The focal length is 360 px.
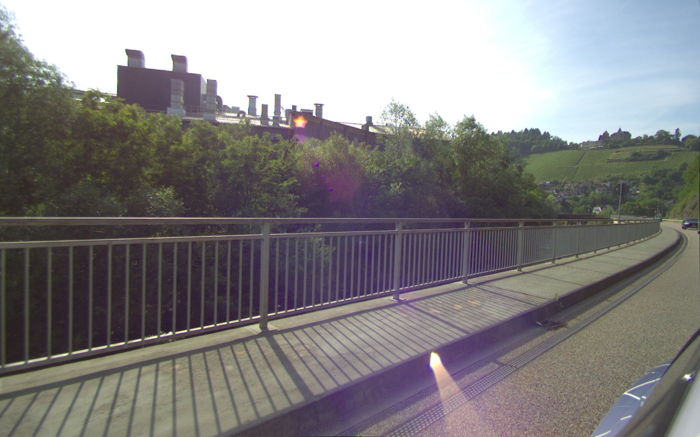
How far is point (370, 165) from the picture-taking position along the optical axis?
122 feet

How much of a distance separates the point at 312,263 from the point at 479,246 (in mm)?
12487

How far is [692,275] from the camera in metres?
9.54

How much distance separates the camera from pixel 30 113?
51.4ft

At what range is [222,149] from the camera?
25577mm

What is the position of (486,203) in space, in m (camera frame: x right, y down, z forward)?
(15.39, -1.10, 39.40)

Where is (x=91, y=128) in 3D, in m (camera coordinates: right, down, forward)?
(-11.90, -3.89, 16.97)

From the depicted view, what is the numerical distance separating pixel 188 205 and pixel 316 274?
820 centimetres

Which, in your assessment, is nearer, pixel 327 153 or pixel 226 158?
pixel 226 158

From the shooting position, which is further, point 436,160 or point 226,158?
point 436,160

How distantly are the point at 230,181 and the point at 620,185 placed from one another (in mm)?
20282

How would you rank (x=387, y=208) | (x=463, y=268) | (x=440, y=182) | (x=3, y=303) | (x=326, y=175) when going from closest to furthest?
(x=463, y=268), (x=3, y=303), (x=326, y=175), (x=387, y=208), (x=440, y=182)

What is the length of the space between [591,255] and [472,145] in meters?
31.4

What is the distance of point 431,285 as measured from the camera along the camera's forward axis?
23466 millimetres

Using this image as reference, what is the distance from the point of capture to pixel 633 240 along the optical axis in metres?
18.7

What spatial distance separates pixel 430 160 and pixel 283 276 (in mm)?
27381

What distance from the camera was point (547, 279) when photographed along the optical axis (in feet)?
24.2

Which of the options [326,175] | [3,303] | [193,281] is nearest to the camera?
[3,303]

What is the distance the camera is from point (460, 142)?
130 feet

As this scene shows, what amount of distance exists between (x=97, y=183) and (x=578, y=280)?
19644 mm

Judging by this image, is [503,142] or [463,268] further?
[503,142]

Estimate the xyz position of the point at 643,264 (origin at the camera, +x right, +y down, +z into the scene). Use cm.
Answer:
(887, 144, 1076)

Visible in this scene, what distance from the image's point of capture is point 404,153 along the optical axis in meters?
42.9
